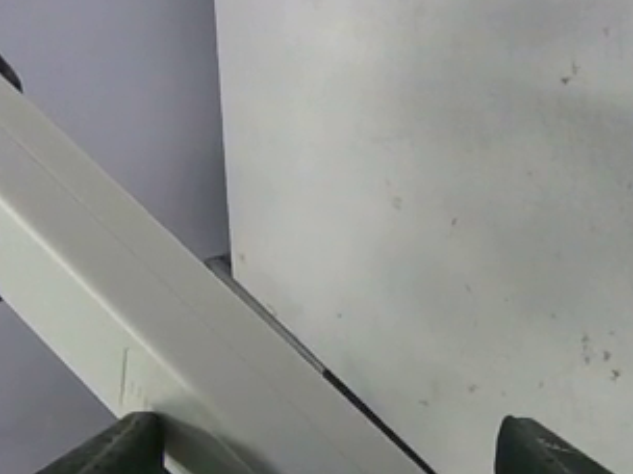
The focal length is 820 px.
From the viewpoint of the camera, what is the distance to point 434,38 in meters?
0.376

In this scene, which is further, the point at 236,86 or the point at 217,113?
the point at 217,113

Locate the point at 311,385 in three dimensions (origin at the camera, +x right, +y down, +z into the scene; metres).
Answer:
(-0.001, 0.024, 0.131)

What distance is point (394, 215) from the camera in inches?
17.02

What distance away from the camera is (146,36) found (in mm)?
701

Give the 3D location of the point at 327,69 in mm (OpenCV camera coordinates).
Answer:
(7, -95, 484)

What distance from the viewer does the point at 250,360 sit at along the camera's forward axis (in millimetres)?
132

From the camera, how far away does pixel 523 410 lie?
0.348 metres

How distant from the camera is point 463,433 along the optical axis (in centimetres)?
39.7

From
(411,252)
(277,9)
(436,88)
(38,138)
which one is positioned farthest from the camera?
(277,9)

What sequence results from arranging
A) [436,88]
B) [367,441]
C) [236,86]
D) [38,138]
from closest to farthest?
[367,441] < [38,138] < [436,88] < [236,86]

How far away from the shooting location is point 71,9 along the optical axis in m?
0.673

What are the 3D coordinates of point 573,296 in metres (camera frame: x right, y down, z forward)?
(0.098, 0.023, 0.308)

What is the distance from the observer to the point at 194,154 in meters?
0.746

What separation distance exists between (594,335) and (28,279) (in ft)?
0.717

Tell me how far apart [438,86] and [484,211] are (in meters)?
0.062

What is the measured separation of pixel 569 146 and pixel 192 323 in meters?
0.207

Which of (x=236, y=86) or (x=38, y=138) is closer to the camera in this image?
(x=38, y=138)

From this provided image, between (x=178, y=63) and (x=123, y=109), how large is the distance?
2.37 inches

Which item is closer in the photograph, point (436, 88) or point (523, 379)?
point (523, 379)

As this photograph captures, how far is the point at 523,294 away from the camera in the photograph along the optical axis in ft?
1.107

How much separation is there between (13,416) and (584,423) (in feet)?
1.904
